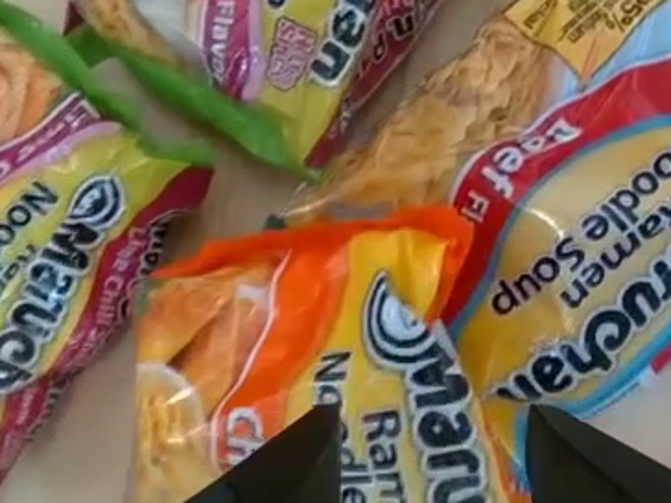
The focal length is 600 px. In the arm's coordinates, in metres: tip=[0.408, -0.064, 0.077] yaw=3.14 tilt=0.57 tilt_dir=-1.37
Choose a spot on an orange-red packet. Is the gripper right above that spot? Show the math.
Orange-red packet: at (391, 419)
Spot straight below the gripper: (437, 437)
Offset right in the image ≈ -0.010 m
Offset up in the image ≈ 0.004 m
Image right, in the arm's axes = (cos(yaw), sin(yaw)) = (cos(3.14), sin(3.14)) = (-1.000, 0.002)
Image up, in the arm's axes = (-sin(yaw), cos(yaw)) = (-0.002, -1.000)
Move = offset right × image right + offset up × image up = -0.010 × (-1.000, 0.002) + 0.004 × (-0.002, -1.000) = (0.010, -0.004) m
Goal = tip + move = (0.408, -0.064) + (0.010, -0.004) = (0.418, -0.068) m
Distance to move = √(0.010² + (-0.004)²) = 0.011 m
Lined up (within 0.02 m)? 0.011 < 0.02, so yes
